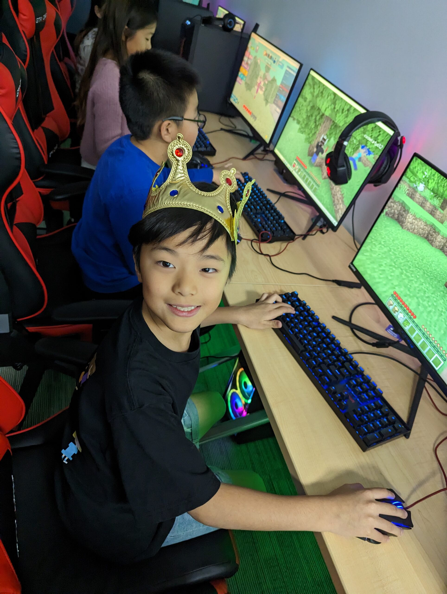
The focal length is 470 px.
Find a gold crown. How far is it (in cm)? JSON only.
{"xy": [194, 196], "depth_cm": 75.3}
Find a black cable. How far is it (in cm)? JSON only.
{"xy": [308, 274], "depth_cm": 117.5}
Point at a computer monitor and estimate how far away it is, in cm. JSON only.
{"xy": [412, 263], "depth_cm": 91.7}
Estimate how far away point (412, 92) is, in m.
1.161
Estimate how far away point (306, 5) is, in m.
1.571
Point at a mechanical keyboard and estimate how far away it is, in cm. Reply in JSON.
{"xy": [339, 376], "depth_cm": 89.1}
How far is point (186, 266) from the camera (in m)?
0.738
